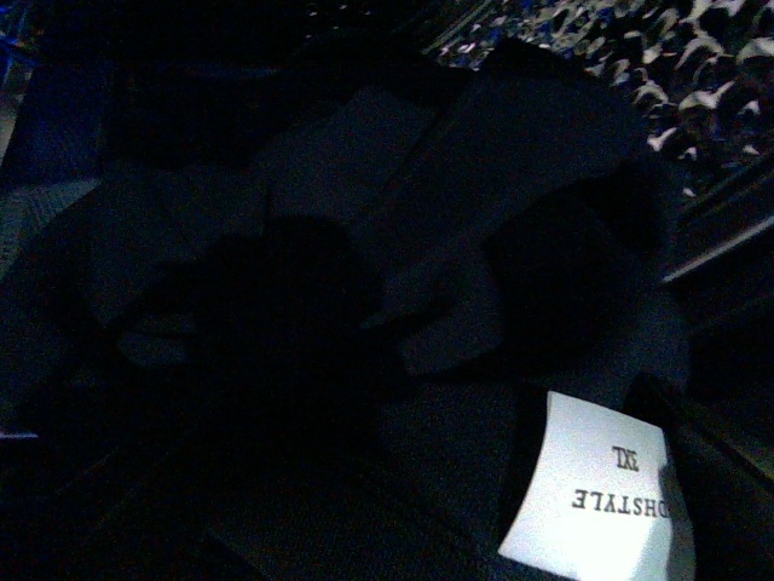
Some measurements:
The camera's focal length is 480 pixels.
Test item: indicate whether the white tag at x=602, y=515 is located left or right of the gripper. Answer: right
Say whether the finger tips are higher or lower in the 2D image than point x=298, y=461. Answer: higher
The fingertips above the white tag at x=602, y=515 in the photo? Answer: yes
